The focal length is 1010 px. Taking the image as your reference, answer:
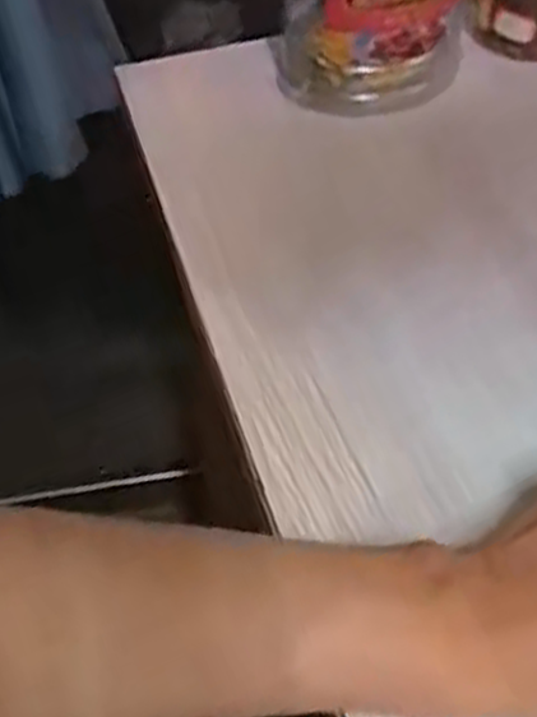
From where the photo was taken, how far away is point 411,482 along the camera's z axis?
0.470 metres

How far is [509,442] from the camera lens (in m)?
0.477

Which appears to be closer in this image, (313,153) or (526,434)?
(526,434)

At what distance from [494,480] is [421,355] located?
0.075 meters

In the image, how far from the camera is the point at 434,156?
59.7 cm

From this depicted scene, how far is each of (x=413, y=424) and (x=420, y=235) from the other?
11.9 cm

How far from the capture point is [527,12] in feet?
2.245

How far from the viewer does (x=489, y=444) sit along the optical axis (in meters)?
0.477

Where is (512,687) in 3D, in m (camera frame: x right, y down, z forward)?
(0.079, 0.108, 0.352)

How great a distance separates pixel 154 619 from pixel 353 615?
0.067 m

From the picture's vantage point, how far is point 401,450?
480mm

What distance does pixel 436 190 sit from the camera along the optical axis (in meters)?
0.576

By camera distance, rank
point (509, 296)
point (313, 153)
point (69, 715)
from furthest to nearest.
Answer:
1. point (313, 153)
2. point (509, 296)
3. point (69, 715)

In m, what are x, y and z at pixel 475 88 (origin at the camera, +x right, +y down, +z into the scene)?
(0.127, -0.168, 0.634)

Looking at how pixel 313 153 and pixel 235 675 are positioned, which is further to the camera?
pixel 313 153

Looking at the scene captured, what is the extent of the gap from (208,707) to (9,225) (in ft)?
1.777

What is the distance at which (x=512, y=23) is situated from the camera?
26.50 inches

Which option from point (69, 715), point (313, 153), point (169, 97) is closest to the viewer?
point (69, 715)

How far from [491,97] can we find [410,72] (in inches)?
2.05

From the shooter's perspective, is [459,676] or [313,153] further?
[313,153]

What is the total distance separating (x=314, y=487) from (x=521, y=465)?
9.2 centimetres

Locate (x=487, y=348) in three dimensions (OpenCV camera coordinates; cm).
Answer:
(10.6, -0.5, 50.8)

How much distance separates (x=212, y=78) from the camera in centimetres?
70.1
